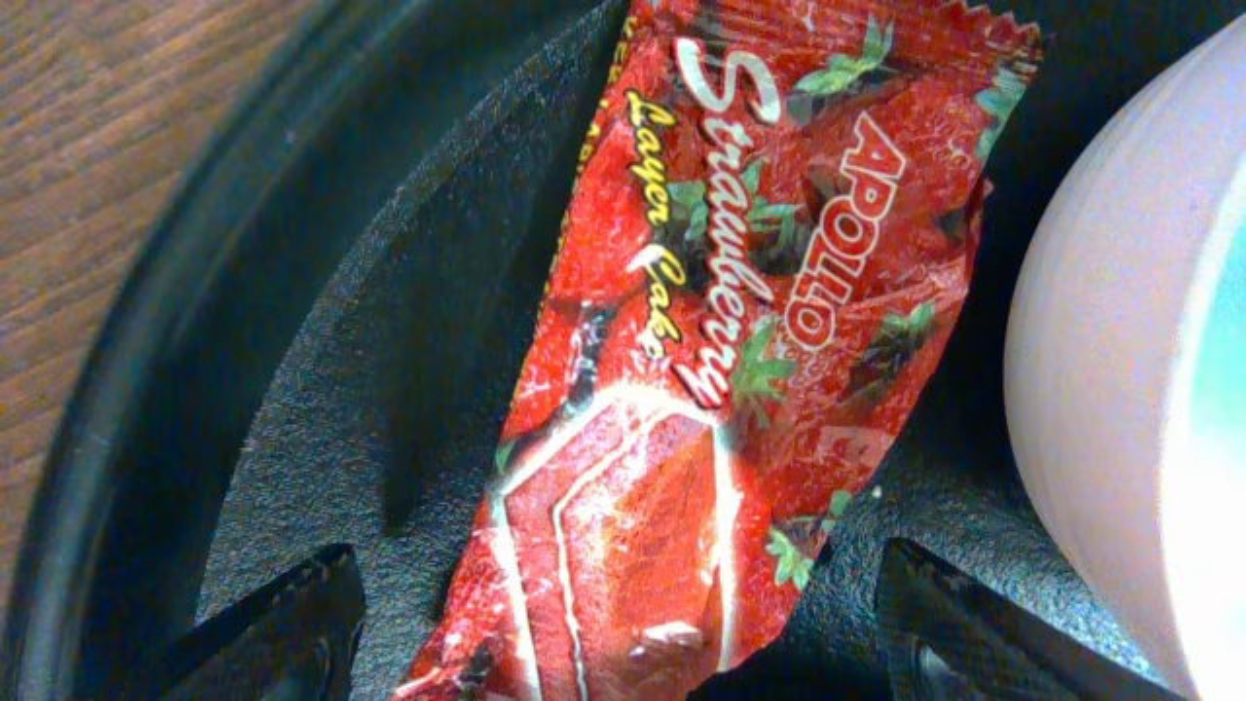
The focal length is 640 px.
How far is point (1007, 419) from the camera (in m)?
0.10
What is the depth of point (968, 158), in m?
0.09
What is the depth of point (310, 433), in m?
0.11
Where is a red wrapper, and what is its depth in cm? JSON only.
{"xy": [760, 283], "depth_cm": 9.2}
